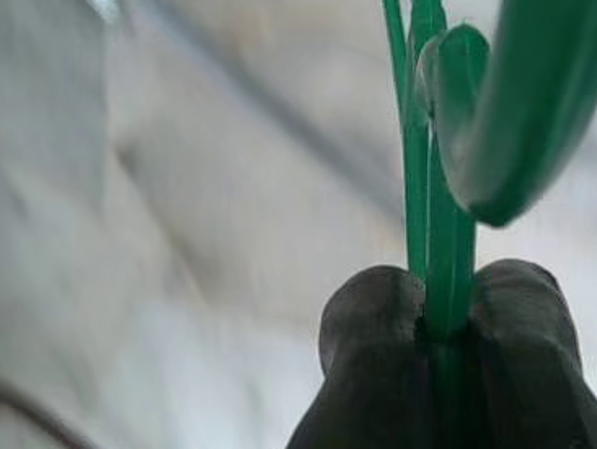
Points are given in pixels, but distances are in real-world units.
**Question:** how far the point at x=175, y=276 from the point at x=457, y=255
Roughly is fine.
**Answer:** approximately 68 cm

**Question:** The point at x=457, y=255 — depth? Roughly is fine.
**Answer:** approximately 8 cm

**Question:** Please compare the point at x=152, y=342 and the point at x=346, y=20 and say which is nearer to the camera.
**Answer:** the point at x=346, y=20

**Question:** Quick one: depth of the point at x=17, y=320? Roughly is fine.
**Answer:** approximately 85 cm

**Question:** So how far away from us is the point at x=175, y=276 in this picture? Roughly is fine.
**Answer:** approximately 74 cm

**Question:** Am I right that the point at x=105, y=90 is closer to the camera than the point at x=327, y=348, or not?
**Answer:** no

